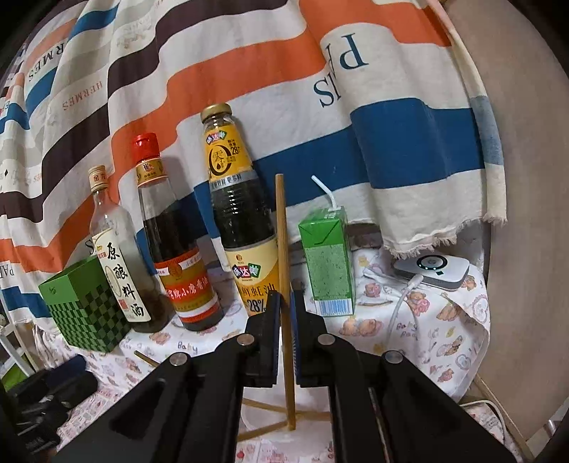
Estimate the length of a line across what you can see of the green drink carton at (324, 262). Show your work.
Physical size ≈ 4.3 cm
Edges: (307, 265), (351, 260)
Apparent size = √((351 - 307)² + (265 - 260)²) = 44 px
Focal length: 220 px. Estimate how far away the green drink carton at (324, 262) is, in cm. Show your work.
Distance = focal length · physical size / apparent size = 220 · 4.3 / 44 = 21.5 cm
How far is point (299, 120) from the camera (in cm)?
21.9
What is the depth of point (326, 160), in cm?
23.2
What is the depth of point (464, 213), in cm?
15.9
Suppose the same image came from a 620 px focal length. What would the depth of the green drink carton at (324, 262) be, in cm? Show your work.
Distance = focal length · physical size / apparent size = 620 · 4.3 / 44 = 60.6 cm
